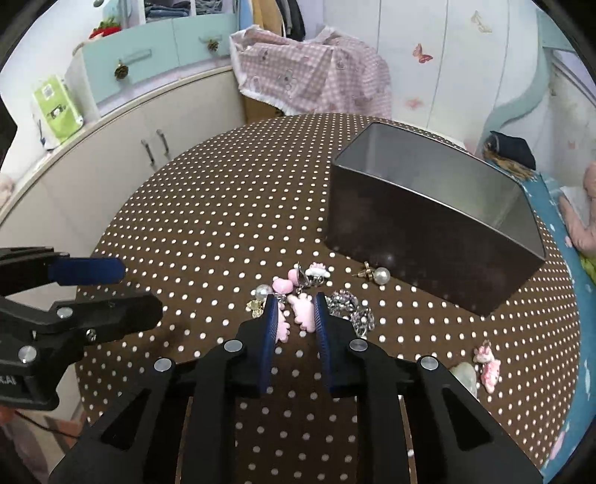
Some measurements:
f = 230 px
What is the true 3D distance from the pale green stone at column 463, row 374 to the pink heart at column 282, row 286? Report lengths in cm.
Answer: 12.8 centimetres
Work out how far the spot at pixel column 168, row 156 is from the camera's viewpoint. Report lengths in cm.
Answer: 70.2 centimetres
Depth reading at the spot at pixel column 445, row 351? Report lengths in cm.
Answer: 11.1 centimetres
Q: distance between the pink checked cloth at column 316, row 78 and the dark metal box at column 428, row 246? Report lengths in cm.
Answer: 79.7 centimetres
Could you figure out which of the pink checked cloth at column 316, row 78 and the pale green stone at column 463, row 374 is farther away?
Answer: the pink checked cloth
